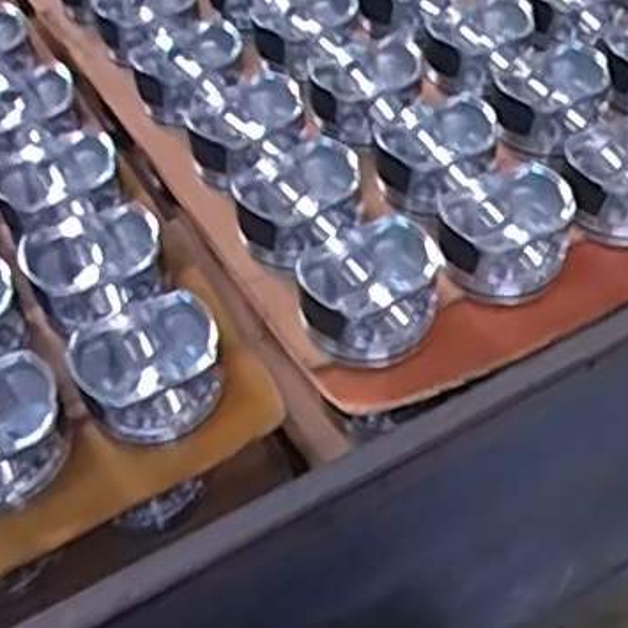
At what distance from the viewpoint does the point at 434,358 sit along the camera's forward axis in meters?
0.590

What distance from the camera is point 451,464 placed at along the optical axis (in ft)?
1.879

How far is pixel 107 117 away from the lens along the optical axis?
0.811 m

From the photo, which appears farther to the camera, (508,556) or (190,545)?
(508,556)

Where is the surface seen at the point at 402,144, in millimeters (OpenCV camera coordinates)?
(60, -116, 663)

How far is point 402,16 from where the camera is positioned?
0.764 metres

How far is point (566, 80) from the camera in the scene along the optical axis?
0.700m

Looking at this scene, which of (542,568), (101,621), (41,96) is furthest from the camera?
(542,568)

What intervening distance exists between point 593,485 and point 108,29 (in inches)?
20.79

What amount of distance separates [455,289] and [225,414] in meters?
0.161

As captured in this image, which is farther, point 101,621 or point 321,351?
point 321,351

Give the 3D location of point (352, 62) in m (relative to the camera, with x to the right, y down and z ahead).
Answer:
(0.029, -0.186, 0.721)

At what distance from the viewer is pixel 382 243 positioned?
23.46 inches

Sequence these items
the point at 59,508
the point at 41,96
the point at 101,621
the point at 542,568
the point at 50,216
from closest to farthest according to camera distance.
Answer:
1. the point at 101,621
2. the point at 59,508
3. the point at 50,216
4. the point at 41,96
5. the point at 542,568

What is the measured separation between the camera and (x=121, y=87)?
0.790 meters

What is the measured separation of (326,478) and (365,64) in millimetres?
342

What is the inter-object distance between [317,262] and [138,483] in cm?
16.1

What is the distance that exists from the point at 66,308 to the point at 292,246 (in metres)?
0.142

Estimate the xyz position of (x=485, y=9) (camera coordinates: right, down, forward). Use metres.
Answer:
(0.132, -0.234, 0.742)

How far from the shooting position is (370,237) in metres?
0.587

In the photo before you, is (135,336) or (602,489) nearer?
(135,336)

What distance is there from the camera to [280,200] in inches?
25.41

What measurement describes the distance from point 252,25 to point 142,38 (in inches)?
3.33
